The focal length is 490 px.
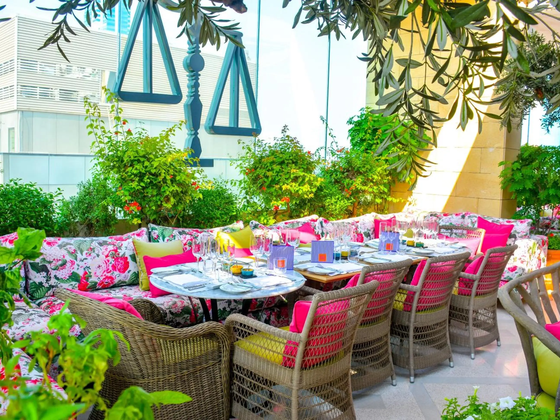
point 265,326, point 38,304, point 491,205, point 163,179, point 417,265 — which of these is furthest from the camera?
point 491,205

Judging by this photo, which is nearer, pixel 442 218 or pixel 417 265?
pixel 417 265

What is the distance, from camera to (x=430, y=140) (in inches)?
50.1

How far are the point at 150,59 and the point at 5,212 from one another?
2458 mm

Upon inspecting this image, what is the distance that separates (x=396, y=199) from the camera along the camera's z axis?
7102mm

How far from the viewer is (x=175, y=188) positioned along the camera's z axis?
4.39 meters

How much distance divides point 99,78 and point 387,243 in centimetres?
345

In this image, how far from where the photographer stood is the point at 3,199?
3724mm

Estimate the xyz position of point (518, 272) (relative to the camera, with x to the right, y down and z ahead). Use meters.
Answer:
(2.67, 0.69, 5.51)

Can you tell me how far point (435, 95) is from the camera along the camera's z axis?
1.19m

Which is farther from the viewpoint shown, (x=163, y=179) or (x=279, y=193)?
(x=279, y=193)

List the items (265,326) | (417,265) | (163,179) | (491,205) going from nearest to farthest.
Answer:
(265,326) → (163,179) → (417,265) → (491,205)

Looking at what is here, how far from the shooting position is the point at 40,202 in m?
3.87

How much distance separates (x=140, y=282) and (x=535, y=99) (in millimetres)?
3506

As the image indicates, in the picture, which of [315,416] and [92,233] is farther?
[92,233]

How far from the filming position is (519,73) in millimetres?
1654

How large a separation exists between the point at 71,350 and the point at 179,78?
567 cm

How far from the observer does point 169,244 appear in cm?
411

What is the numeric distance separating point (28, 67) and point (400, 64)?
4.67 metres

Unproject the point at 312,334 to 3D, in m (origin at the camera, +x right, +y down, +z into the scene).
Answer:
(0.16, 0.63, 2.47)

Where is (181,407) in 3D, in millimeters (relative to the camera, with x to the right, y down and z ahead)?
(-516, 1041, 2551)

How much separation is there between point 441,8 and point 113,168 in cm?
390

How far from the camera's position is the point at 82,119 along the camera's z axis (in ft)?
16.7
